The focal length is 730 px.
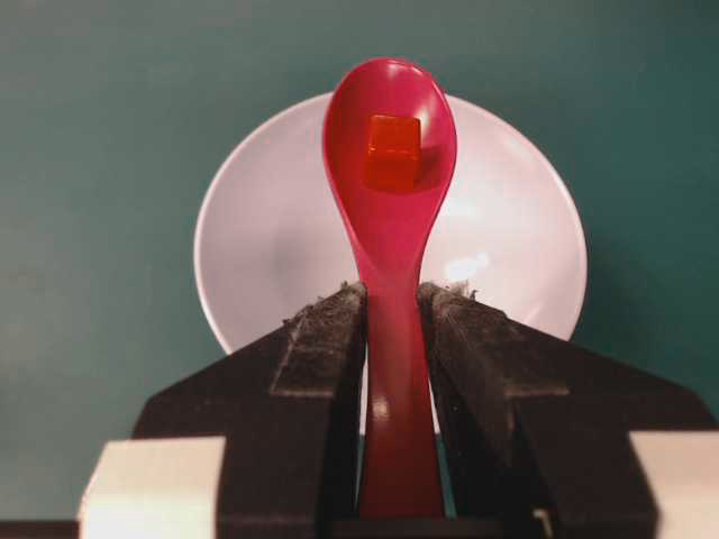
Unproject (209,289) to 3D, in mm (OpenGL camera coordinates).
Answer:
(-56, -3, -279)

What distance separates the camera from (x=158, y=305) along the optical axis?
345 mm

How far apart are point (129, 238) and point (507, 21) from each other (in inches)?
9.75

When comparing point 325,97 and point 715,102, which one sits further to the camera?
point 715,102

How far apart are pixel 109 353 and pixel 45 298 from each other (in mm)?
44

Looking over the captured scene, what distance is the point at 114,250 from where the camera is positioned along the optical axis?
0.36 metres

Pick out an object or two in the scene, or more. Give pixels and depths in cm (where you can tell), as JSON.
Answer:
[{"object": "spoon", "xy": [390, 181]}, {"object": "small orange-red cube", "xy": [393, 149]}, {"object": "bowl", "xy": [506, 236], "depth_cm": 32.4}]

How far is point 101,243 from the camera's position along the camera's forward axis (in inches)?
14.11

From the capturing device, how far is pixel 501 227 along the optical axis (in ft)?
1.07

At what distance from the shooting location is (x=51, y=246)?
1.172 feet

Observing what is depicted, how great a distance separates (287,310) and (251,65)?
0.532ft

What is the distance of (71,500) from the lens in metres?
0.31

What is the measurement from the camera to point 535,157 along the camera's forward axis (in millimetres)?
308

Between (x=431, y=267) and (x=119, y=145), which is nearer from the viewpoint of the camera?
(x=431, y=267)

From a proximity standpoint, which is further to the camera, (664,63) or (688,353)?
(664,63)

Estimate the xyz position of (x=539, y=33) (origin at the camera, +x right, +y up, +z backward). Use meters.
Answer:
(0.107, 0.143, -0.423)

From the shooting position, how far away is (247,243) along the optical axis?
31.1 centimetres

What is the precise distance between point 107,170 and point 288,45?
12.4 cm
